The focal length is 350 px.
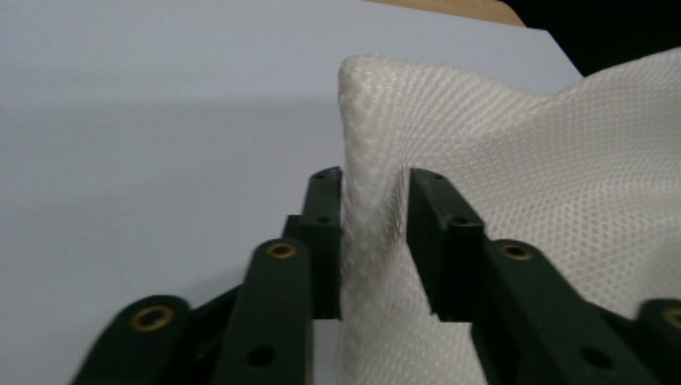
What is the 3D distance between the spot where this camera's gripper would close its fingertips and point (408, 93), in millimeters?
50

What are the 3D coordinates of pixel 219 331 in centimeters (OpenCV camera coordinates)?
(-2.3, 2.7, 6.7)

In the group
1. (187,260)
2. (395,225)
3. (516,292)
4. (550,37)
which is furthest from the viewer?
(550,37)

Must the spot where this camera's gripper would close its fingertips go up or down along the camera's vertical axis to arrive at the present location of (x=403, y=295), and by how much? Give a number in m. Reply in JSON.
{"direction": "down", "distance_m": 0.034}

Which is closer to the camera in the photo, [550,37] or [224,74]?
[224,74]

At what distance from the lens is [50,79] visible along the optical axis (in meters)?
0.16

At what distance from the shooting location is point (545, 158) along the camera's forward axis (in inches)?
6.32

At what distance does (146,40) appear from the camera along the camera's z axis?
19.4cm

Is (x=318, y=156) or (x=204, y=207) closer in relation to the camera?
(x=204, y=207)

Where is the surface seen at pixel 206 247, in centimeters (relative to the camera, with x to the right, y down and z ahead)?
(-6.1, 2.5, 15.8)

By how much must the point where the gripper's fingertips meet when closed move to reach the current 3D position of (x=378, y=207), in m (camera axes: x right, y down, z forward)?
(0.002, 0.003, -0.003)

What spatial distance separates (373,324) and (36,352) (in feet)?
0.38

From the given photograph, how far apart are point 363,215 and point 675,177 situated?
0.16 meters

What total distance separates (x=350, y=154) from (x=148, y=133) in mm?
114

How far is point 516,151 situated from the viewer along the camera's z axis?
6.22 inches

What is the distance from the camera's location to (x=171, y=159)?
170mm

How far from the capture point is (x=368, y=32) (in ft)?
1.00

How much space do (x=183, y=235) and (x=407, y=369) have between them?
109 mm

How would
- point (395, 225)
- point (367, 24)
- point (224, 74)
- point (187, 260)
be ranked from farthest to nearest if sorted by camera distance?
point (367, 24), point (224, 74), point (187, 260), point (395, 225)

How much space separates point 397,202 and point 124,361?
9.0cm

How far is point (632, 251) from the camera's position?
152 millimetres

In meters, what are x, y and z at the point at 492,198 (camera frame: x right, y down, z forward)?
(0.071, 0.002, 0.163)

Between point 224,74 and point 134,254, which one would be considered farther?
point 224,74

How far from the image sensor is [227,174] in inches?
7.10

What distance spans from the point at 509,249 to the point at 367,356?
58 millimetres

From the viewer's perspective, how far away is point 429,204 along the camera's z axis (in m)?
0.09

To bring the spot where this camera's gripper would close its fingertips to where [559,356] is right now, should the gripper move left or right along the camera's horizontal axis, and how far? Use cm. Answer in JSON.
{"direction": "right", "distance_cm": 2.1}
